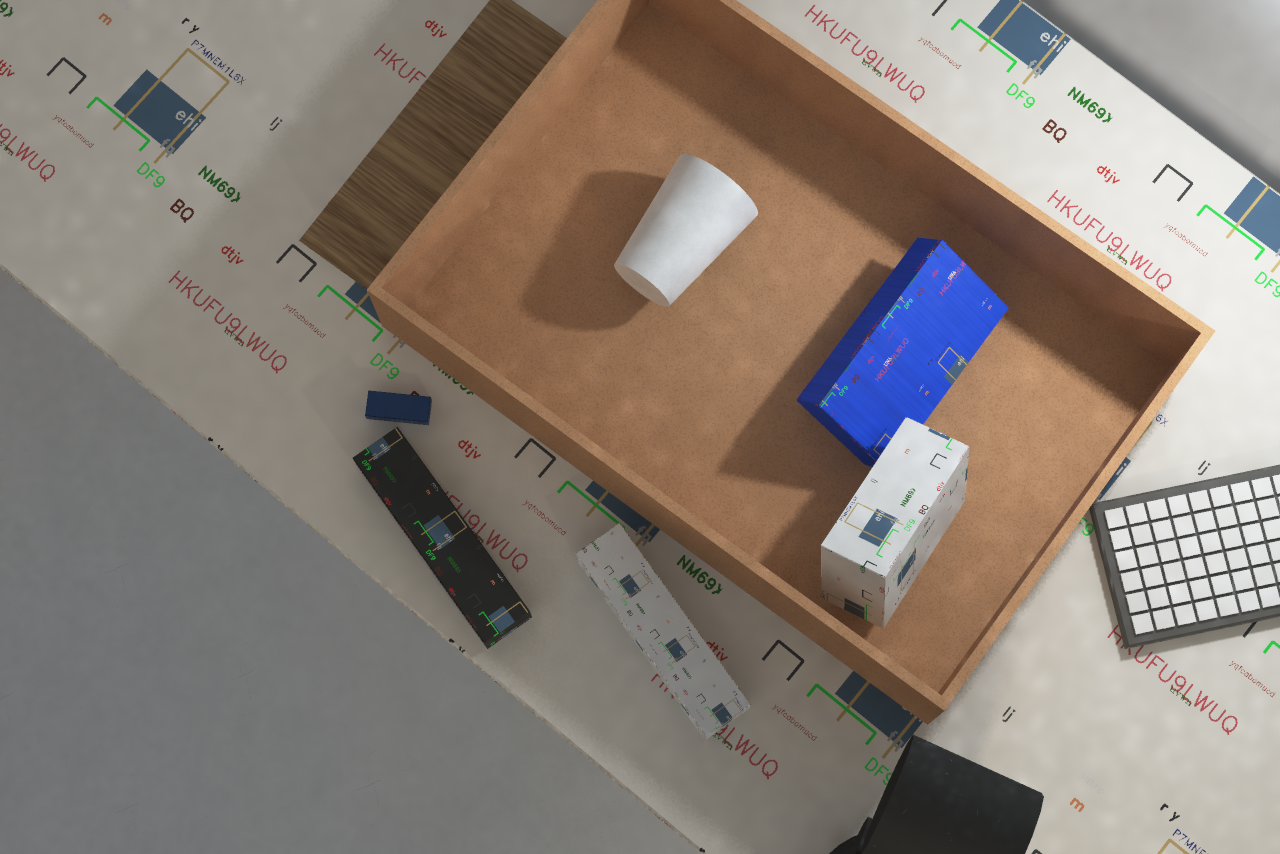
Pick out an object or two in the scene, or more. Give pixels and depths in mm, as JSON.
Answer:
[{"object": "cup", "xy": [684, 230], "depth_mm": 2064}, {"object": "block", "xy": [398, 407], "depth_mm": 2101}]

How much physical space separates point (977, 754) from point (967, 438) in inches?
10.98

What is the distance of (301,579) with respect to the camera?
3.021 m

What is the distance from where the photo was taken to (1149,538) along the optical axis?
6.787 ft

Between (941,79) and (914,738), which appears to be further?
(941,79)

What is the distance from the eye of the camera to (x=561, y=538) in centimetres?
208.8

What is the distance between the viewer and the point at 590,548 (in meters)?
2.048

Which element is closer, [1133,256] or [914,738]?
[914,738]

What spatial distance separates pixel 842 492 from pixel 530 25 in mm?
523

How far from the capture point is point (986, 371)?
83.33 inches

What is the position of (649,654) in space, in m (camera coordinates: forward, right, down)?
(2.028, 0.008, 0.195)

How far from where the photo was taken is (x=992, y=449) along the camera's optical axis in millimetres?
2101

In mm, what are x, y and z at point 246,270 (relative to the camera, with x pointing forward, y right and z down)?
(2143, -356, -142)

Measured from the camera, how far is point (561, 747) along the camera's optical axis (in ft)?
9.753

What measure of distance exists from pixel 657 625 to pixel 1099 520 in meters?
0.400

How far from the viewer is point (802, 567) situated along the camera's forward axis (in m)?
2.079

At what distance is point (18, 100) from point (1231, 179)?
1115 millimetres

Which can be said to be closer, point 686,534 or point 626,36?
point 686,534
